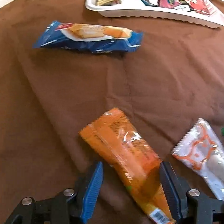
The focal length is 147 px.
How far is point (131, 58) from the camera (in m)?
0.16
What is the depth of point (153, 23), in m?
0.19
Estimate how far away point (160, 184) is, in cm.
11.5
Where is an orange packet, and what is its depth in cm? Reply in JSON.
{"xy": [132, 163], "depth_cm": 11.6}
